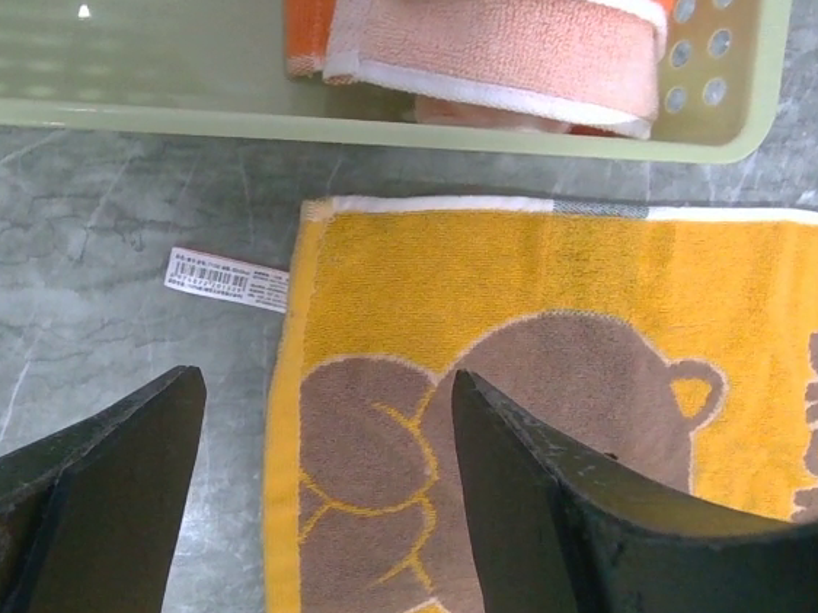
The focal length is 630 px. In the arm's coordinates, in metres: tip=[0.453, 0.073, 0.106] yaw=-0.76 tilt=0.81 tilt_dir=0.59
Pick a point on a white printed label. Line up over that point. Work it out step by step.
White printed label: pixel (214, 277)
Where the gripper would land: (280, 325)
Offset right in the image ≈ -0.025 m
Offset up in the image ≈ 0.019 m
Image right, in the arm's axes = (cos(yaw), sin(yaw)) = (cos(-0.76), sin(-0.76)) = (0.725, -0.689)
Image up, in the arm's axes = (-sin(yaw), cos(yaw)) = (0.689, 0.725)
Move = offset right × image right + offset up × image up = -0.025 × (0.725, -0.689) + 0.019 × (0.689, 0.725) = (-0.005, 0.031) m
Goal = tip + move = (0.453, 0.073) + (-0.005, 0.031) = (0.448, 0.104) m
Distance to move = √((-0.005)² + 0.031²) = 0.031 m
Lined up before the move (within 0.02 m)? 0.031 ≥ 0.02, so no
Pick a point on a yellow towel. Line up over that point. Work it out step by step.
Yellow towel: pixel (737, 342)
Where the gripper would land: (280, 325)
Offset right in the image ≈ 0.216 m
Offset up in the image ≈ -0.013 m
Image right, in the arm's axes = (cos(yaw), sin(yaw)) = (cos(-0.76), sin(-0.76)) = (0.725, -0.689)
Image up, in the arm's axes = (-sin(yaw), cos(yaw)) = (0.689, 0.725)
Move = offset right × image right + offset up × image up = 0.216 × (0.725, -0.689) + (-0.013) × (0.689, 0.725) = (0.148, -0.158) m
Goal = tip + move = (0.453, 0.073) + (0.148, -0.158) = (0.601, -0.085) m
Distance to move = √(0.148² + (-0.158)²) = 0.216 m
Lined up before the move (within 0.02 m)? 0.216 ≥ 0.02, so no
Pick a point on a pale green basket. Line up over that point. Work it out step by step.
Pale green basket: pixel (115, 41)
Where the gripper would land: (280, 325)
Offset right in the image ≈ -0.058 m
Offset up in the image ≈ 0.100 m
Image right, in the arm's axes = (cos(yaw), sin(yaw)) = (cos(-0.76), sin(-0.76)) = (0.725, -0.689)
Image up, in the arm's axes = (-sin(yaw), cos(yaw)) = (0.689, 0.725)
Move = offset right × image right + offset up × image up = -0.058 × (0.725, -0.689) + 0.100 × (0.689, 0.725) = (0.027, 0.112) m
Goal = tip + move = (0.453, 0.073) + (0.027, 0.112) = (0.480, 0.185) m
Distance to move = √(0.027² + 0.112²) = 0.115 m
Lined up before the move (within 0.02 m)? 0.115 ≥ 0.02, so no
